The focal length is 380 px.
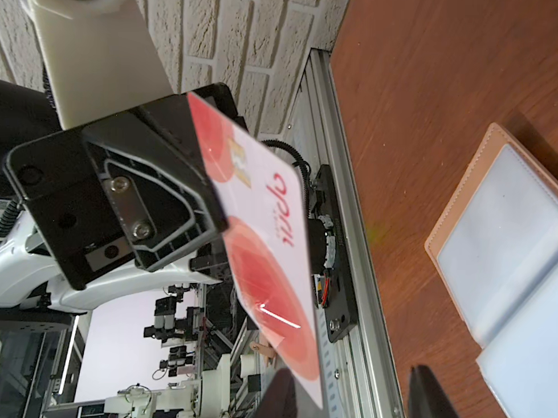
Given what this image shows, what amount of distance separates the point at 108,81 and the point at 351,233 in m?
0.281

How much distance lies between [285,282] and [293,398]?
29 millimetres

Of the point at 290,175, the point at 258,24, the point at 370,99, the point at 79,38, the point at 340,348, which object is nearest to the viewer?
the point at 290,175

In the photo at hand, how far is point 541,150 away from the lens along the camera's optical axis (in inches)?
7.18

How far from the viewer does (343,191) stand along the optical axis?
0.450 metres

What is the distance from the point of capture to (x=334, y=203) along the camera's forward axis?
1.523ft

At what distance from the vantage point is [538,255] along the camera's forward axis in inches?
6.87

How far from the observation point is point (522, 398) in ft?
0.611

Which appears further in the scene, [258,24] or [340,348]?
[258,24]

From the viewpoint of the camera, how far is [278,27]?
0.576m

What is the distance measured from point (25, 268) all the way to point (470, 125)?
1.358 ft

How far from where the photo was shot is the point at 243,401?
94.0 centimetres

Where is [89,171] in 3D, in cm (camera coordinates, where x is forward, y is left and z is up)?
(20.5, 8.7, 1.8)

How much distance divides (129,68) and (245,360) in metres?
0.833

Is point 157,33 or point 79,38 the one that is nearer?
point 79,38

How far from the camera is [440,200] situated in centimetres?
27.1

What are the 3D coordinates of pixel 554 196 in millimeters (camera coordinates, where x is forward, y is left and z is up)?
(168, -136, 5)

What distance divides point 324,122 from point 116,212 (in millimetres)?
380

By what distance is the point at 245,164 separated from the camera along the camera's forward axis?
0.105 metres

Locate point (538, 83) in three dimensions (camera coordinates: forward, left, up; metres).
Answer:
(0.182, -0.141, 0.064)

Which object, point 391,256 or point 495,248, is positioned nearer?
point 495,248

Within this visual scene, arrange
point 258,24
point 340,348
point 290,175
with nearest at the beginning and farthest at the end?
point 290,175
point 340,348
point 258,24

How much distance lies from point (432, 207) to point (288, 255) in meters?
0.211
